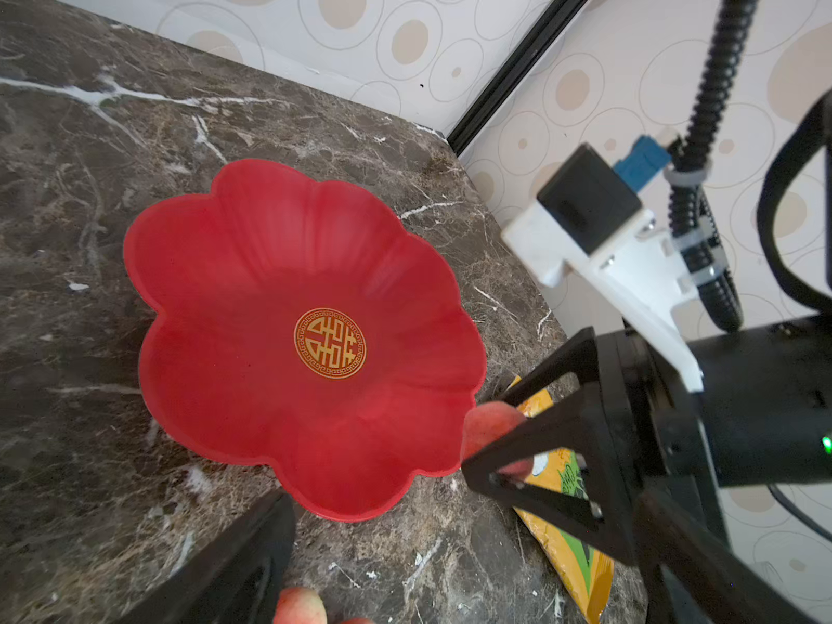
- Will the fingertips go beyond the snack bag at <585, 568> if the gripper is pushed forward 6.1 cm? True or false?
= false
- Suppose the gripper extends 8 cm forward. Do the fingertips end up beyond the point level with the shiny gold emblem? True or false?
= false
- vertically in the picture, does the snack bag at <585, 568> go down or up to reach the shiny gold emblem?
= up
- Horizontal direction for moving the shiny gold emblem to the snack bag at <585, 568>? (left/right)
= right
